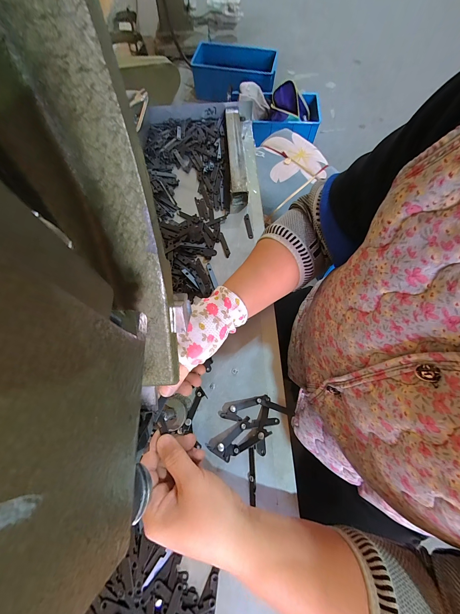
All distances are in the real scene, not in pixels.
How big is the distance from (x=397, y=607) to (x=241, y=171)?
1.826ft

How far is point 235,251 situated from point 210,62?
2166 mm

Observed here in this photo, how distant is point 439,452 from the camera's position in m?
0.180

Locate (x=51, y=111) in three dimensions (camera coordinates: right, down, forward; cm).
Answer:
(-6.5, -7.1, 8.8)

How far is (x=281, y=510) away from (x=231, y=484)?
0.064 m

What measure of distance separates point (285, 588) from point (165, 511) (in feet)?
0.360

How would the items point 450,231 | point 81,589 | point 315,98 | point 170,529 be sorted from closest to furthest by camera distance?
point 81,589 < point 450,231 < point 170,529 < point 315,98

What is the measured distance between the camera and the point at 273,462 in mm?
303

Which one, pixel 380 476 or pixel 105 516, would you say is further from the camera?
pixel 380 476

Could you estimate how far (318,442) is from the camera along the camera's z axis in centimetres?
40.5

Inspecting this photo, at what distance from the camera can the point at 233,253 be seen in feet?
1.367

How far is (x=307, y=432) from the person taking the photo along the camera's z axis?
420mm

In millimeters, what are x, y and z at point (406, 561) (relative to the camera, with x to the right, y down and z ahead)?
(161, 232, 220)

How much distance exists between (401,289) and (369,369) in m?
0.083

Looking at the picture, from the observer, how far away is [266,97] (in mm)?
1598

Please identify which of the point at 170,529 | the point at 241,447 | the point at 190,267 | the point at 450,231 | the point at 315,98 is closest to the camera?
the point at 450,231

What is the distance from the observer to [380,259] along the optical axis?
207 mm

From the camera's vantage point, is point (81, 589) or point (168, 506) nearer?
point (81, 589)

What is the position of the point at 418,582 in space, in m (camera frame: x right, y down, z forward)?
(0.159, 0.233, 0.204)

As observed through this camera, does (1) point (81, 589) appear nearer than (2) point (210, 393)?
Yes

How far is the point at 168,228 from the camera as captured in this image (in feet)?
1.403

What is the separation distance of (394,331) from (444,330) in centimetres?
3.4

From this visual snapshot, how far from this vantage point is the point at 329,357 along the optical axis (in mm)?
290
